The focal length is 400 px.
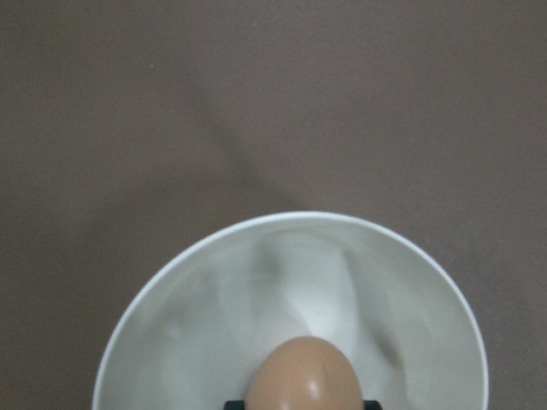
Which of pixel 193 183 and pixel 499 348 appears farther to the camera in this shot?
pixel 499 348

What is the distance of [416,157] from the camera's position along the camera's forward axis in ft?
0.54

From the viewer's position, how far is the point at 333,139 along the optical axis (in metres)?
0.16

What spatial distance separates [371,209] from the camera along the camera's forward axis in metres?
0.16

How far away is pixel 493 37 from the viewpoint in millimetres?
166

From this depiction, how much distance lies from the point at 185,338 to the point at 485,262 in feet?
0.43

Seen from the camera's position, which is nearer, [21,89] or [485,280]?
[21,89]

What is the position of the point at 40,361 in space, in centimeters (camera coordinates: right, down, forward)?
(-9.0, 6.0, 15.3)

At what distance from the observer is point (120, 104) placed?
5.84 inches

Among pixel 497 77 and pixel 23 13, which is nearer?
pixel 23 13

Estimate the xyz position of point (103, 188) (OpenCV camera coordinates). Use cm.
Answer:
(-6.5, -0.7, 15.1)

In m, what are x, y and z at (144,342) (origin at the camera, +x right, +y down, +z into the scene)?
(-0.048, 0.051, 0.148)

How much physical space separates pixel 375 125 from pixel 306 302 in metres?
0.08

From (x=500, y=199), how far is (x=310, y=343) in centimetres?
10.2

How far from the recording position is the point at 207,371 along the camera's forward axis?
0.16 metres

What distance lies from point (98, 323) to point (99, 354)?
0.042 feet

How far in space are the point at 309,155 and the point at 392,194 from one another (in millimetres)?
38

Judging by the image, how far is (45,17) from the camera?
5.71 inches

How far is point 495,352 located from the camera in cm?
17.7

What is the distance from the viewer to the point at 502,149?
170mm
